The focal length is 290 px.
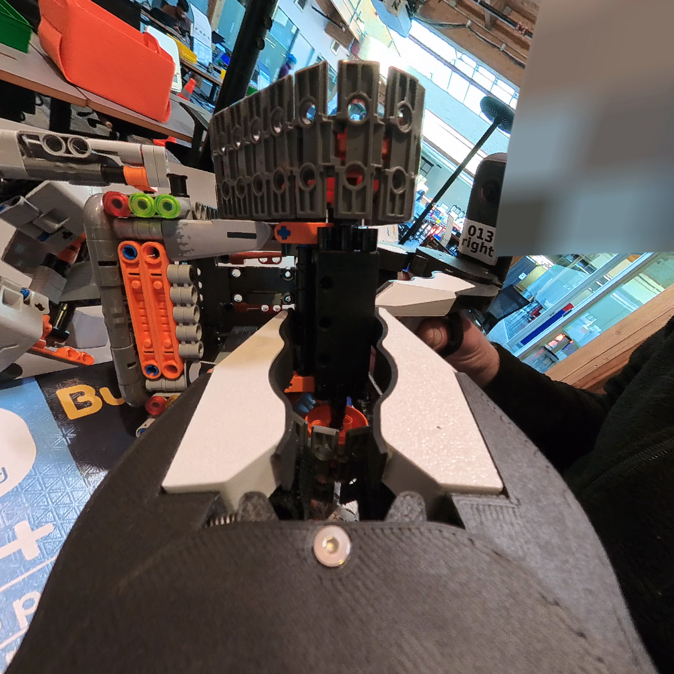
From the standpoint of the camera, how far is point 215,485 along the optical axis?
0.061 meters

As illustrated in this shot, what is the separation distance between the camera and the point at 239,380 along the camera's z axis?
0.293 feet

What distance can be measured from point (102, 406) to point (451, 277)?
225 millimetres

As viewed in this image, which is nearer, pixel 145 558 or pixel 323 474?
pixel 145 558

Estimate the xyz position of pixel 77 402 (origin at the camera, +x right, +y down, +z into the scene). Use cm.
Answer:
(-12.8, 3.2, 14.3)

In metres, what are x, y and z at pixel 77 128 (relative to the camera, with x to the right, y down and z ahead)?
(-1.763, -1.414, 2.010)

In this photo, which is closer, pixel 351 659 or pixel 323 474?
pixel 351 659

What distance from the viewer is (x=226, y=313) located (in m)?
0.148

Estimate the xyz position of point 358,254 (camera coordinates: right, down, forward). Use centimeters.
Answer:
(0.8, -3.1, 11.0)

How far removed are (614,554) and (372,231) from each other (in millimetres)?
239

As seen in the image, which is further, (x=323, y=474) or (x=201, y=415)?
(x=323, y=474)

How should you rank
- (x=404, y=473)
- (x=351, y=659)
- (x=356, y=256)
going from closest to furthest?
1. (x=351, y=659)
2. (x=404, y=473)
3. (x=356, y=256)

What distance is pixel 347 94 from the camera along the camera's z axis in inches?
3.30

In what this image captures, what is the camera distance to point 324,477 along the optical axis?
116mm

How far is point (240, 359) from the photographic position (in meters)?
0.098

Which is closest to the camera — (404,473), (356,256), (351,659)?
(351,659)

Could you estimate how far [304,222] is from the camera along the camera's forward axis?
113mm

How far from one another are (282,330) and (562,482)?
0.307ft

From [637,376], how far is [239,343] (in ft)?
1.128

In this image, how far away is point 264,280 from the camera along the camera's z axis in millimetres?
145

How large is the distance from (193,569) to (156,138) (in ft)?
8.244

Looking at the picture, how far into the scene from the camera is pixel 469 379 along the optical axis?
0.091 metres

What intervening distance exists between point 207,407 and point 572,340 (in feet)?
19.263
